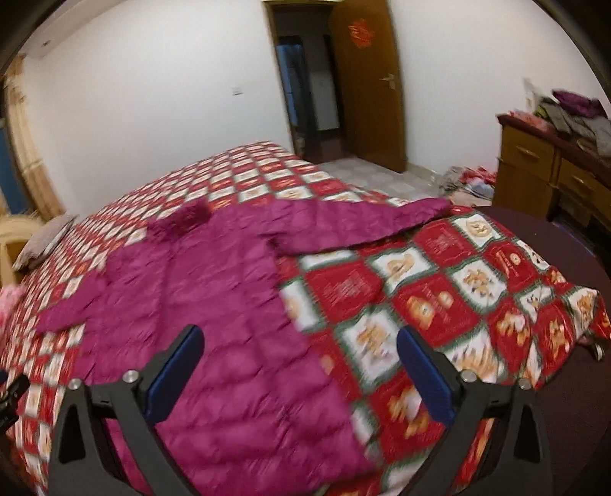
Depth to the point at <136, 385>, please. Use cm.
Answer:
6.3 centimeters
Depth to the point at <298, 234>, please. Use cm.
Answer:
36.1 centimeters
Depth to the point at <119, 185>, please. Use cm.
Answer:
165.9 centimeters
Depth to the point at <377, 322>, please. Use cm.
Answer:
24.3 centimeters
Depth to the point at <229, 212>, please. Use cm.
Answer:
49.5 centimeters
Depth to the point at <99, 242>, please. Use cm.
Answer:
64.1 centimeters
